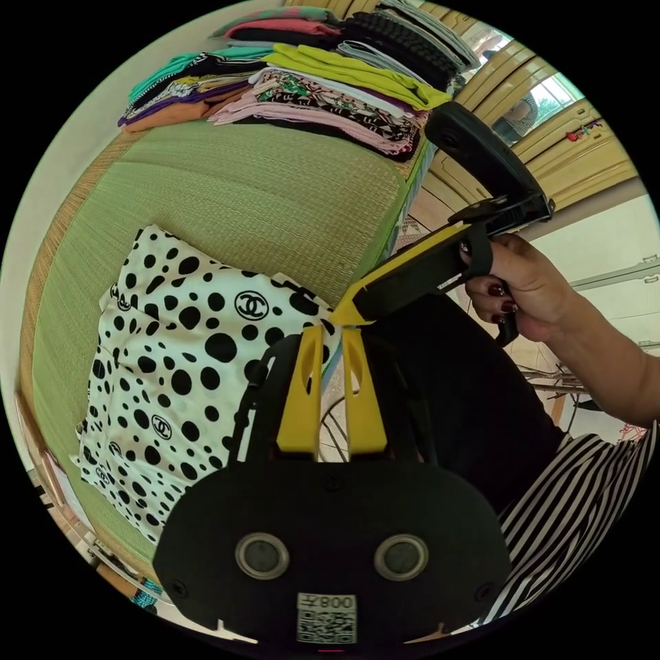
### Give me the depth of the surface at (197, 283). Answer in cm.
Its depth is about 29.0 centimetres.

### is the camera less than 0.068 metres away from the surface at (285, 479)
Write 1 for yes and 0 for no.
1

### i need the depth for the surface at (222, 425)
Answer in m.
The camera is 0.312 metres from the surface at (222, 425).

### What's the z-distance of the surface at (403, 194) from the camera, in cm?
Around 43.2 centimetres.

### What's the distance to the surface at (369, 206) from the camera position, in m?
Its depth is about 0.409 metres.

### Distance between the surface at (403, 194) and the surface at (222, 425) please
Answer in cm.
Approximately 70.5 centimetres.

